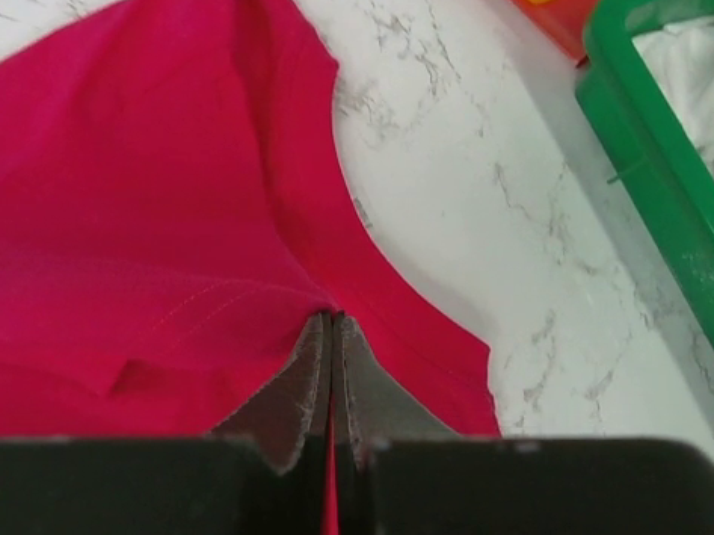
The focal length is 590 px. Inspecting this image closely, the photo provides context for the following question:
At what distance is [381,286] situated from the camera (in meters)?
0.25

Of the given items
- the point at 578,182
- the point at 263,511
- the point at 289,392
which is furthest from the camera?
the point at 578,182

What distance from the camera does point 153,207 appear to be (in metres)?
0.26

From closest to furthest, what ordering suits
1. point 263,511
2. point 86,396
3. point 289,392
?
point 263,511 → point 289,392 → point 86,396

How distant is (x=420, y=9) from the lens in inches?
11.02

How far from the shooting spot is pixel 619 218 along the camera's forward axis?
0.882ft

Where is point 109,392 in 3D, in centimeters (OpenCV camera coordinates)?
(-10.5, 5.3, 24.9)

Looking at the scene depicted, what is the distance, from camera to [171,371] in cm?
25.4

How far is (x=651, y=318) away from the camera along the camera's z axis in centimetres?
26.3

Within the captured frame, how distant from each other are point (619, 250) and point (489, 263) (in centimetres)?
5.9

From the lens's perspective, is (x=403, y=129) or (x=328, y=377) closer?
(x=328, y=377)

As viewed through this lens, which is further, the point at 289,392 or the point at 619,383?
the point at 619,383

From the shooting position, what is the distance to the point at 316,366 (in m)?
0.11

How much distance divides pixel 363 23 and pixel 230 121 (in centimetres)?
8.1

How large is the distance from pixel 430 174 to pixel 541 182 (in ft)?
0.17

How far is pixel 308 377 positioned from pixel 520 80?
221 millimetres

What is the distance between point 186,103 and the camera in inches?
10.32

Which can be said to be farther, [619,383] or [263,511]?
[619,383]

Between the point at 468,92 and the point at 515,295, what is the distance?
96mm

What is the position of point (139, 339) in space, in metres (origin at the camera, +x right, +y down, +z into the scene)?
(-0.090, 0.030, 0.242)

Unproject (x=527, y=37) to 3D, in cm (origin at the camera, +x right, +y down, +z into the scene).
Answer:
(8.1, -11.0, 27.9)

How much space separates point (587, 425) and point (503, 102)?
0.15 m

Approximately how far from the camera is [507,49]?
278 millimetres
